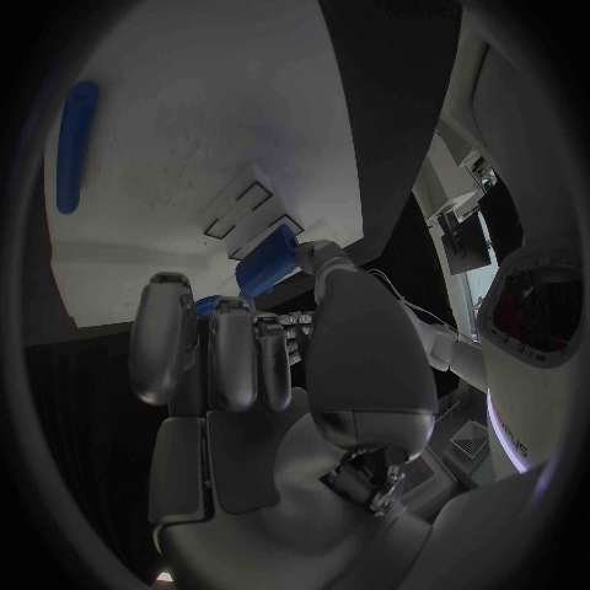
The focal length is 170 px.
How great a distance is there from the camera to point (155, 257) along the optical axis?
0.380ft

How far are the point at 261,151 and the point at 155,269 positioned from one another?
120 millimetres

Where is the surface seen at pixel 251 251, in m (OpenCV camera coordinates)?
(-0.035, -0.030, 0.142)

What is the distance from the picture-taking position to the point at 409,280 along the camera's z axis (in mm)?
1121

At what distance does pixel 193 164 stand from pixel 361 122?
0.112 meters

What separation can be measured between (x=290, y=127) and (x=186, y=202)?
0.258ft

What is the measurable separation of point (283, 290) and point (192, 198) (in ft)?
1.432

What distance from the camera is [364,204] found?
19.4 cm

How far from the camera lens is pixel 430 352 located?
0.403m

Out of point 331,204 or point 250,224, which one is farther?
point 331,204

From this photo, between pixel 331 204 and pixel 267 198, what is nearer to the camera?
pixel 267 198

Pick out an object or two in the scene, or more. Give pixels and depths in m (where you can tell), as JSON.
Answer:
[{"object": "board", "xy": [209, 123], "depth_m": 0.058}, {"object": "blue peg", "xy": [78, 146]}]

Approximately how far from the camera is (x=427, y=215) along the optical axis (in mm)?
1079

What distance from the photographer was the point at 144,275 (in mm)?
116

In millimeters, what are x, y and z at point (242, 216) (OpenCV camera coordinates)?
(-36, -47, 116)

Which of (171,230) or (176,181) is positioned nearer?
(176,181)

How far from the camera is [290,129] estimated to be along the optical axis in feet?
0.259

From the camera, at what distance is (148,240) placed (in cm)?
10.1
